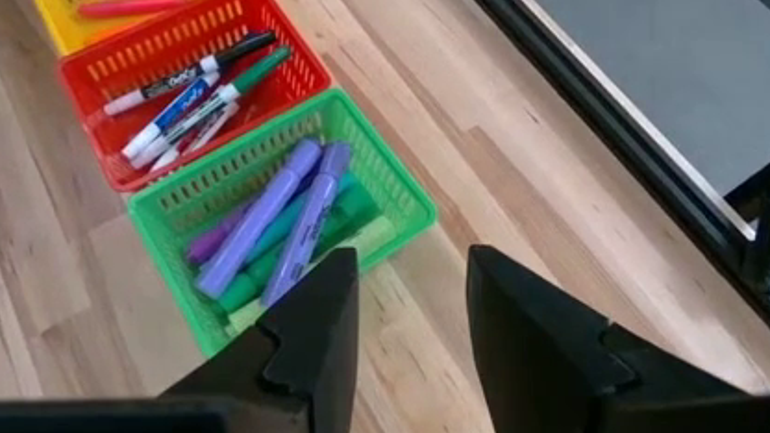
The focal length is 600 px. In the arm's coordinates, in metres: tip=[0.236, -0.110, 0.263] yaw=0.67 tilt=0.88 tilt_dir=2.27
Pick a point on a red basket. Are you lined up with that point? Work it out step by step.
Red basket: at (150, 52)
Spot straight below the gripper: (391, 431)
Gap right in the image ≈ -0.168 m
Gap up in the image ≈ 0.243 m
Image right, in the arm's axes = (cos(yaw), sin(yaw)) = (cos(0.67), sin(0.67)) = (0.784, 0.621)
Image up, in the arm's axes = (-sin(yaw), cos(yaw)) = (-0.621, 0.784)
Move = gap right · image right + gap up · image up = -0.168 · (0.784, 0.621) + 0.243 · (-0.621, 0.784) = (-0.283, 0.086) m
Goal = tip + move = (0.236, -0.110) + (-0.283, 0.086) = (-0.047, -0.024) m
Length of the move = √((-0.283)² + 0.086²) = 0.296 m
Lined up (within 0.02 m)? 0.296 ≥ 0.02, so no
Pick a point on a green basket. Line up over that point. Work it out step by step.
Green basket: at (184, 204)
Spot straight below the gripper: (391, 431)
Gap right in the image ≈ -0.129 m
Gap up in the image ≈ 0.128 m
Image right, in the arm's axes = (cos(yaw), sin(yaw)) = (cos(0.67), sin(0.67)) = (0.784, 0.621)
Image up, in the arm's axes = (-sin(yaw), cos(yaw)) = (-0.621, 0.784)
Move = gap right · image right + gap up · image up = -0.129 · (0.784, 0.621) + 0.128 · (-0.621, 0.784) = (-0.181, 0.020) m
Goal = tip + move = (0.236, -0.110) + (-0.181, 0.020) = (0.055, -0.090) m
Length of the move = √((-0.181)² + 0.020²) = 0.182 m
Lined up to begin with (within 0.02 m)? 0.182 ≥ 0.02, so no
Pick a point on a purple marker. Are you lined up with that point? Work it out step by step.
Purple marker: at (221, 271)
Spot straight below the gripper: (391, 431)
Gap right in the image ≈ -0.100 m
Gap up in the image ≈ 0.083 m
Image right, in the arm's axes = (cos(yaw), sin(yaw)) = (cos(0.67), sin(0.67)) = (0.784, 0.621)
Image up, in the arm's axes = (-sin(yaw), cos(yaw)) = (-0.621, 0.784)
Move = gap right · image right + gap up · image up = -0.100 · (0.784, 0.621) + 0.083 · (-0.621, 0.784) = (-0.130, 0.003) m
Goal = tip + move = (0.236, -0.110) + (-0.130, 0.003) = (0.106, -0.107) m
Length of the move = √((-0.130)² + 0.003²) = 0.130 m
Lined up (within 0.02 m)? 0.130 ≥ 0.02, so no
